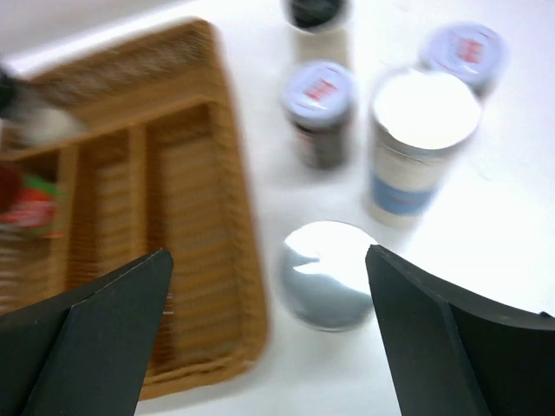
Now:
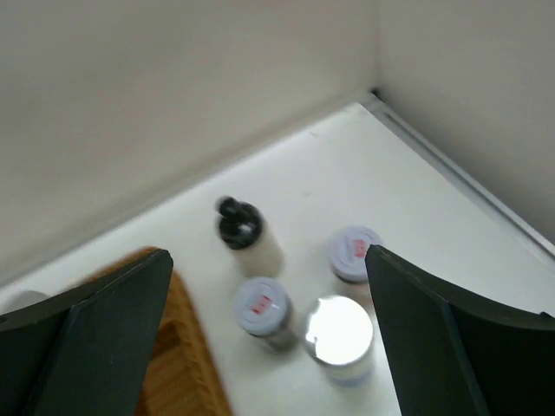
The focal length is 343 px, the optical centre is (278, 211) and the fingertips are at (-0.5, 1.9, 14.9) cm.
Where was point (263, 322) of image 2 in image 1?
[316, 111]
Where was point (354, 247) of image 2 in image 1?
[460, 47]
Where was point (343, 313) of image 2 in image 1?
[440, 90]
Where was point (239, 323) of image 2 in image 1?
[286, 108]
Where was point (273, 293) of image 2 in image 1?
[340, 81]
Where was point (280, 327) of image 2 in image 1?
[335, 127]
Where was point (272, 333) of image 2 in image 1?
[324, 130]
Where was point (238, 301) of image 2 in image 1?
[292, 81]
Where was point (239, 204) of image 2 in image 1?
out of view
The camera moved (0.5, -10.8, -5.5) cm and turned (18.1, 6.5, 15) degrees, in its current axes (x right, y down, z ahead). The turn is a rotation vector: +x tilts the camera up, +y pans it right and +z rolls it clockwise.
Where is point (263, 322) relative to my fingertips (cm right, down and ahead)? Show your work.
Same point in image 1: (316, 111)
Lens distortion: small
Without the rotation = (316, 111) rotated by (-18.1, -6.5, -15) degrees = (264, 220)
Shift in y = 220 - 322 = -102 px
Pixels from centre = 220 - 211 = 9 px
Depth = (focal length · move down - pixels from centre · move ahead) / shift = (343 · (-10.8) - 9 · (-5.5)) / (-102) = (-3704.4 - (-49.5)) / (-102) = -3654.9 / (-102) = 35.8 cm
Right of the camera ≈ -1.7 cm
Down from the camera ≈ 11.7 cm
Offset = (right, down, depth) - fingertips = (-1.7, 11.7, 35.8) - (-0.5, 1.9, 14.9) = (-1.2, 9.8, 20.9) cm
Would the fingertips close on that exact spot? no
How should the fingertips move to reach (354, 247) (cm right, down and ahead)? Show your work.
Same point in image 1: (460, 47)
Lens distortion: small
Without the rotation = (460, 47) rotated by (-18.1, -6.5, -15) degrees = (369, 139)
Shift in y = 139 - 247 = -108 px
Pixels from centre = 139 - 211 = -72 px
Depth = (focal length · move down - pixels from centre · move ahead) / shift = (343 · (-10.8) - (-72) · (-5.5)) / (-108) = (-3704.4 - 396) / (-108) = -4100.4 / (-108) = 38.0 cm
Right of the camera = (x - centre x) · depth / focal length = (354 - 278) · 38.0 / 343 = 8.4 cm
Down from the camera = (y - centre y) · depth / focal length = (247 - 211) · 38.0 / 343 = 4.0 cm
Offset = (right, down, depth) - fingertips = (8.4, 4.0, 38.0) - (-0.5, 1.9, 14.9) = (8.9, 2.1, 23.1) cm
Would the fingertips close on that exact spot? no
